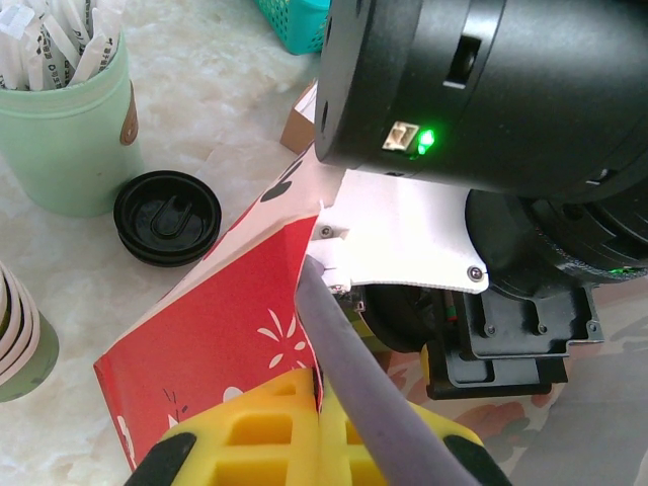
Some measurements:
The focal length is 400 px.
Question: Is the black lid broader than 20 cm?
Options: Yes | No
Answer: No

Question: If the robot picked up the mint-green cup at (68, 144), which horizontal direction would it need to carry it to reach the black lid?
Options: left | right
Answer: right

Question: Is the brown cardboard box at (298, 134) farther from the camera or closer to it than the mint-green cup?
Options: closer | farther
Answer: farther

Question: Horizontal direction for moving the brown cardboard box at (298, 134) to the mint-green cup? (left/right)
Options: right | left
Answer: left

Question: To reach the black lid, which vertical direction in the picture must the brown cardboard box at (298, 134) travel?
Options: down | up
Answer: down

